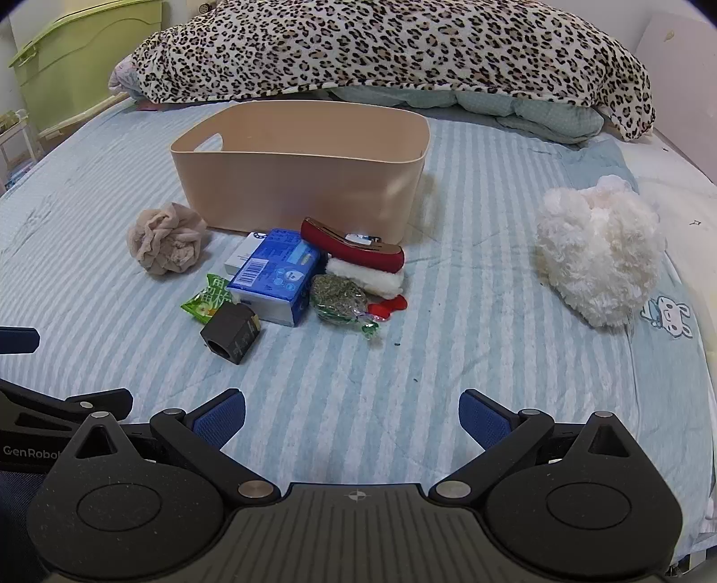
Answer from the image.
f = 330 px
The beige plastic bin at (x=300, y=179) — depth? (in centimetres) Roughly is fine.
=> 30 centimetres
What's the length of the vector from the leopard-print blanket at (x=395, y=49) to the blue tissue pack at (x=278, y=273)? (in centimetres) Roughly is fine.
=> 62 centimetres
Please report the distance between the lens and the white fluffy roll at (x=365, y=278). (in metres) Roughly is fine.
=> 0.30 metres
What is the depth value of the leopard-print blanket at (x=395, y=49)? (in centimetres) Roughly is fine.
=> 56 centimetres
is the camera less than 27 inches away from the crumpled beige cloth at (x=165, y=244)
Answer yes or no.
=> Yes
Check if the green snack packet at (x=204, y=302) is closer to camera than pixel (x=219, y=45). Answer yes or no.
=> Yes
